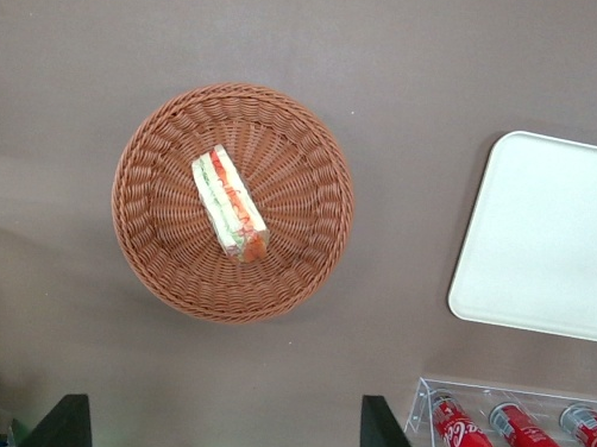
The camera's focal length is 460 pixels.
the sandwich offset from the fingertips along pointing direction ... 36.7 cm
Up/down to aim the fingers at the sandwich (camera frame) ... up
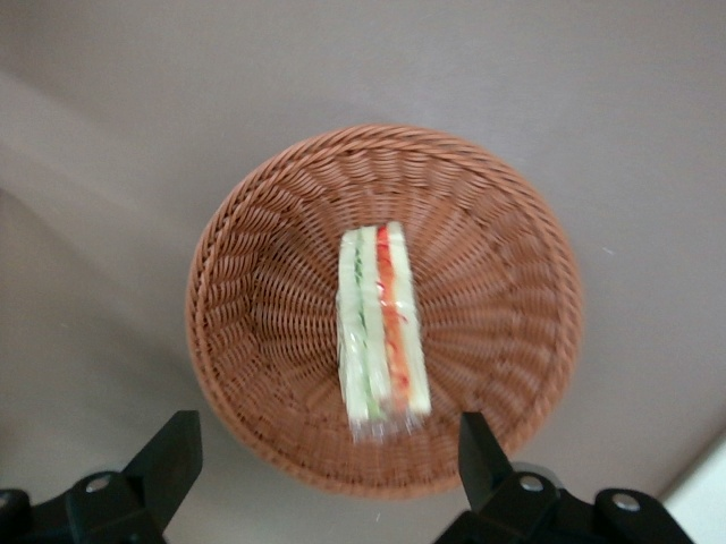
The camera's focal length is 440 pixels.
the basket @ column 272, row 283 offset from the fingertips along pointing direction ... 20.9 cm
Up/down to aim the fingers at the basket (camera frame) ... up
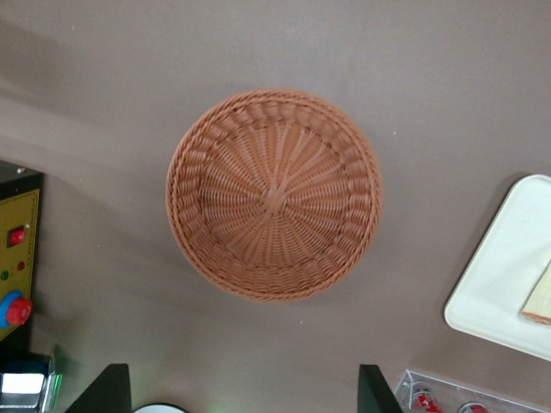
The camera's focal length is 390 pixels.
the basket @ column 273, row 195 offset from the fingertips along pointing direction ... 41.8 cm
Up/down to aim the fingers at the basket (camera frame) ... up
